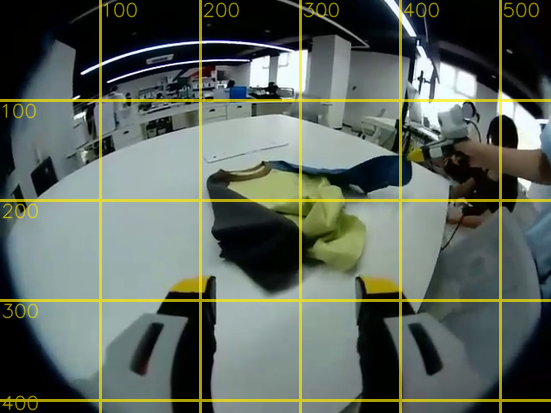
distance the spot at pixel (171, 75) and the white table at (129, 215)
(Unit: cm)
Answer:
706.3cm
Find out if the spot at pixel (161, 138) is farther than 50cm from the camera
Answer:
yes
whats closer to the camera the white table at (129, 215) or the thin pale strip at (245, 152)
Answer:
the white table
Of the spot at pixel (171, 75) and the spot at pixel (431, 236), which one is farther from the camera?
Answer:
the spot at pixel (171, 75)
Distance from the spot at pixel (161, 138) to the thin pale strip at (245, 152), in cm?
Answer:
57.0cm
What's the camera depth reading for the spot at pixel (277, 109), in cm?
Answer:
283.7cm
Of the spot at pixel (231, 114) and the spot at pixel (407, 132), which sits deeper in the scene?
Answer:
the spot at pixel (231, 114)
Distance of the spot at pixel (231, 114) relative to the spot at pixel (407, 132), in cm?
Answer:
215.2cm
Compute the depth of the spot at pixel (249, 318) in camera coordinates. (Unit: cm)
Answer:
16.7cm
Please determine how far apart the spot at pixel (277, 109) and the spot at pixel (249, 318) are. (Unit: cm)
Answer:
317.3cm
